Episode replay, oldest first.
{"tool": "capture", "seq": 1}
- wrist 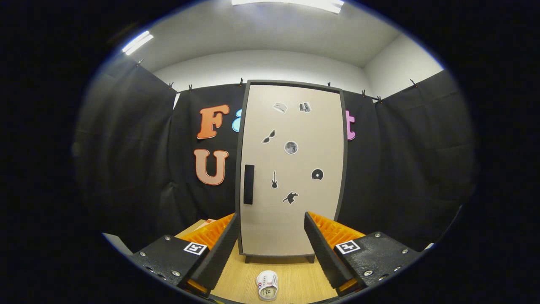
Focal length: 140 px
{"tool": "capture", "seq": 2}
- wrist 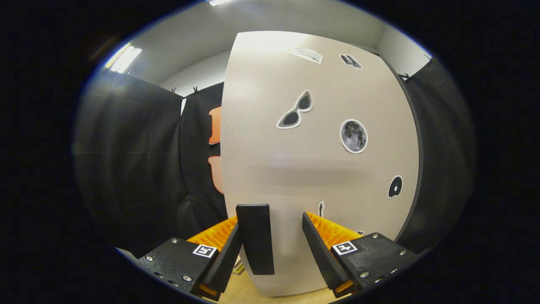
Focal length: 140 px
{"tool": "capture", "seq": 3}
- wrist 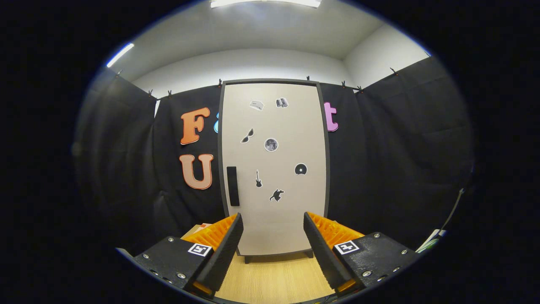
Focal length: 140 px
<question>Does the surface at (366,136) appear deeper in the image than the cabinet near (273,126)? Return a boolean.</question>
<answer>true</answer>
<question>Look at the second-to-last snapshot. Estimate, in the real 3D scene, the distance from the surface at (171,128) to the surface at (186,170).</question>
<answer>about 38.6cm</answer>
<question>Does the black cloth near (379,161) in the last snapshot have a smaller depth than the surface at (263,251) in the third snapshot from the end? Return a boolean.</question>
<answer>false</answer>
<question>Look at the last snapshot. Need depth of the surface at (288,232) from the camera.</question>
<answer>about 36.0cm</answer>
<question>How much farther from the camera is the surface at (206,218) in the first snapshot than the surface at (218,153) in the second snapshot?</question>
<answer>21.3cm</answer>
